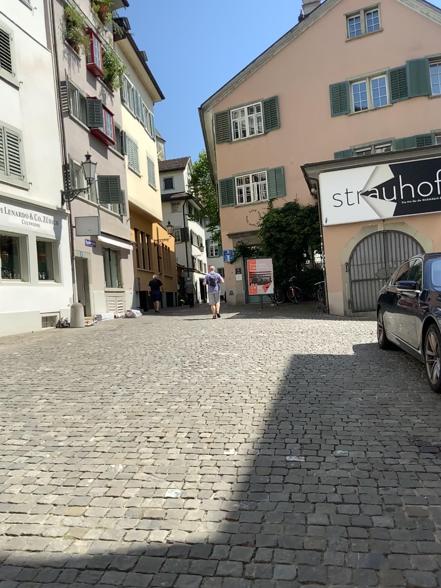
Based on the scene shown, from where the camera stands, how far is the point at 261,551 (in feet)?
7.29

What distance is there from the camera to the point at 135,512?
8.57 ft

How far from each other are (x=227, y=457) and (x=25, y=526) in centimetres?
131

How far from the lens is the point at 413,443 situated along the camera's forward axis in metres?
3.41

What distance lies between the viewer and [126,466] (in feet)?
10.6

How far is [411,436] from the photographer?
3.55 meters

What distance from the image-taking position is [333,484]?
2828 mm

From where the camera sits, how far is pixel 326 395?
477 centimetres

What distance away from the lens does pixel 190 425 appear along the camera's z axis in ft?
13.4

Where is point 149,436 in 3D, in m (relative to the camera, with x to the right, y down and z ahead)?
(-0.56, 1.12, 3.81)

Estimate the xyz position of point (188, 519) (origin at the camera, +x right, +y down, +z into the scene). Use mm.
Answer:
(-170, 1166, 2520)

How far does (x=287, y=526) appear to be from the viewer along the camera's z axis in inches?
95.1

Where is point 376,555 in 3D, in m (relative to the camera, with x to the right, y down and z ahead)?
(0.68, 1.16, 2.15)

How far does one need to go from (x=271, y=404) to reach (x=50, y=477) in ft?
6.94
